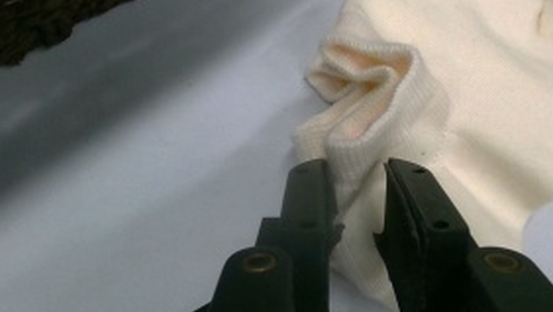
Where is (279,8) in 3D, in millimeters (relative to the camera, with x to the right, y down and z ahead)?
(1, -48, 141)

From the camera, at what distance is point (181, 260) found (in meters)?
0.111

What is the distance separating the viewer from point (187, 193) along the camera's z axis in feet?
0.384

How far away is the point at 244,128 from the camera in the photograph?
0.413 ft

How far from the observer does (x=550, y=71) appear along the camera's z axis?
13.6 cm

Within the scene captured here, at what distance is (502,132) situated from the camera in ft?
0.391

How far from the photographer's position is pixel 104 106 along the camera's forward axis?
0.398 ft

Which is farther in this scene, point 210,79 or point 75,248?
point 210,79

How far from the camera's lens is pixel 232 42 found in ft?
0.441

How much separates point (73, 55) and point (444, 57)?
0.108 meters

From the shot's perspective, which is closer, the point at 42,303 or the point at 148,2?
the point at 42,303

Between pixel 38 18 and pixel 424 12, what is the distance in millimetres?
108

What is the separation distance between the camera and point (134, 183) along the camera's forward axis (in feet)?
0.380

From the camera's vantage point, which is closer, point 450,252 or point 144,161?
point 450,252

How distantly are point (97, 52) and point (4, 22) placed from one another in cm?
2.4

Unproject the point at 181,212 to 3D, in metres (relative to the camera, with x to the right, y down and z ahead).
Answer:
(-0.025, 0.015, 0.115)

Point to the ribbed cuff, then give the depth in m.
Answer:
(371, 95), 0.105 m

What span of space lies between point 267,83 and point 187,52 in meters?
0.025
